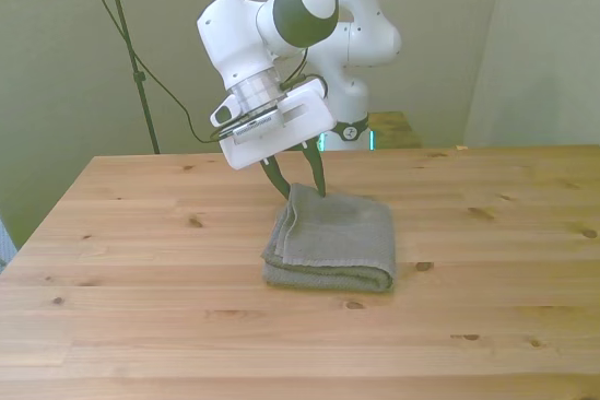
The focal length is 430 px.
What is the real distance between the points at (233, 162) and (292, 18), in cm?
25.4
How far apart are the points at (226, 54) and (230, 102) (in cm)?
7.3
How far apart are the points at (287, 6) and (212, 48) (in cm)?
13.1
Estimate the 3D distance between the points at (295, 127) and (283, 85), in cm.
6.7
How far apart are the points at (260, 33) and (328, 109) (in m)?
0.163
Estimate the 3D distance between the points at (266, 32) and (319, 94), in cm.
12.8
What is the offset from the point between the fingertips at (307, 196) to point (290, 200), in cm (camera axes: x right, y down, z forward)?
-3.0, 0.8, 0.5
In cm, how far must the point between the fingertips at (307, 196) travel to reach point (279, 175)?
6.0
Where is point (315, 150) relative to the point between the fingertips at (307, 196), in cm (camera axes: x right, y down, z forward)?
1.1, -7.6, -3.3
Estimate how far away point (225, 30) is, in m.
0.639
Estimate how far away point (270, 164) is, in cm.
72.5
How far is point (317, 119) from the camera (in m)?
0.665
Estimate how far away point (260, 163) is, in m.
0.730
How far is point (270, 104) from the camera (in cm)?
67.6
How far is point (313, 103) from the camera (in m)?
0.659
